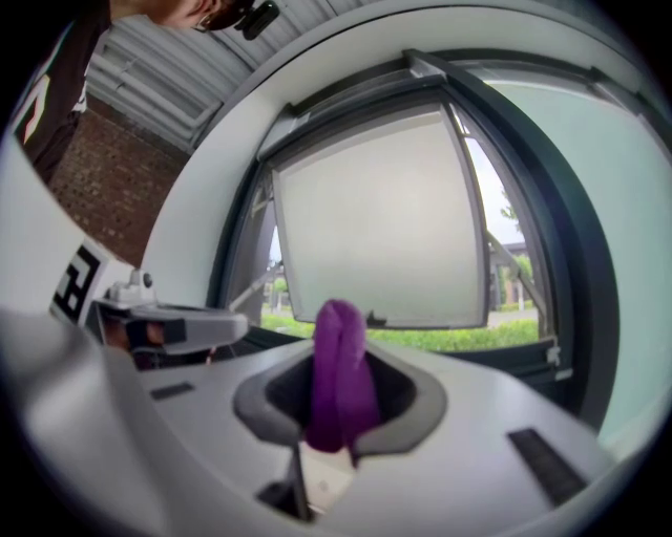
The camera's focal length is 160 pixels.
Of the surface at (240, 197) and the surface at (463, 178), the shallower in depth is the surface at (463, 178).
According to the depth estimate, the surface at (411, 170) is 0.456 meters from the camera.
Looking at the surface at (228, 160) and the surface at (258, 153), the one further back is the surface at (258, 153).
